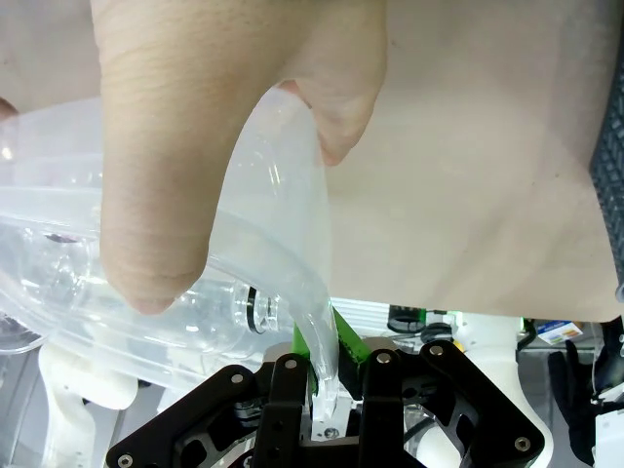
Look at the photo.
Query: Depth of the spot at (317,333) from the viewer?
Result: Approx. 119 millimetres.
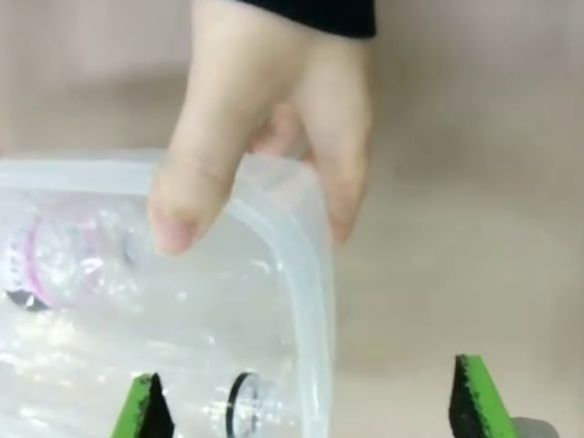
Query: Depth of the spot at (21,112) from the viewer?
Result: Approx. 409 millimetres.
